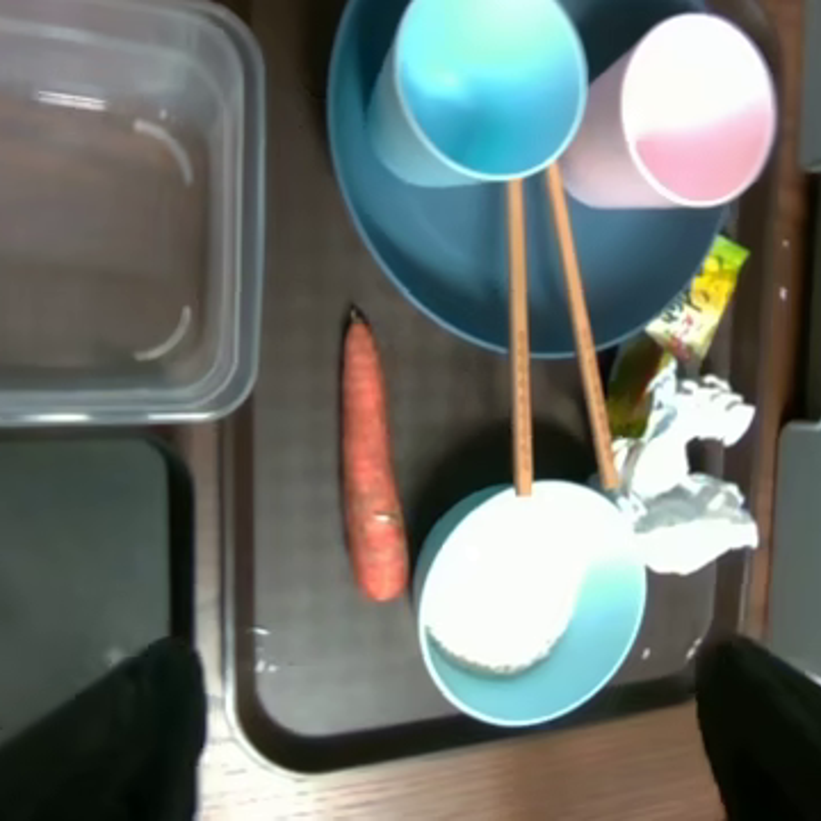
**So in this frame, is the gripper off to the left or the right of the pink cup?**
left

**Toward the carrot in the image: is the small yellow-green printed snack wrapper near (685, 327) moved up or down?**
down

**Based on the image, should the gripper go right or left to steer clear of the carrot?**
right

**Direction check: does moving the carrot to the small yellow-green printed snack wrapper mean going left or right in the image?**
right

